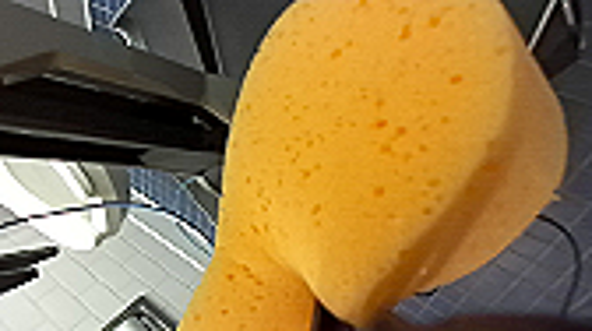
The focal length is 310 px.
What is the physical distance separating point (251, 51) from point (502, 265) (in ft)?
2.335

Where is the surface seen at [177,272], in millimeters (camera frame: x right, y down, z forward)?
(-390, 372, 1091)

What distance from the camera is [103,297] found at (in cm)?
98.9

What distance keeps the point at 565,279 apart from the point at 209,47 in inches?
33.14

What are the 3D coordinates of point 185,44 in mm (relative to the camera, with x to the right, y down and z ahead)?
(-165, -200, 494)

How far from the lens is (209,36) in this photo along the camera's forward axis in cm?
50.0

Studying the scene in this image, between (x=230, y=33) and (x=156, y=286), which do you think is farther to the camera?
(x=156, y=286)

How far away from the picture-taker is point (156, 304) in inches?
39.32

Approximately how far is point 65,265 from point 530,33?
1323 mm

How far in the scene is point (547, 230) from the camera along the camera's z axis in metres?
0.611

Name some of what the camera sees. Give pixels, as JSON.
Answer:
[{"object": "sponge", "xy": [389, 153]}]

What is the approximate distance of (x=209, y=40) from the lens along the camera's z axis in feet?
1.640

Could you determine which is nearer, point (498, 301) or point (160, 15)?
point (160, 15)

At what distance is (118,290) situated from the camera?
101.2 centimetres

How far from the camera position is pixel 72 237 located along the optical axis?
675 millimetres

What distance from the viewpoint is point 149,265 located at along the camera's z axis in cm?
109.5

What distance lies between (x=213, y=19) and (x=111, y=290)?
948mm

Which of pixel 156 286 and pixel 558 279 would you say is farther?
pixel 156 286
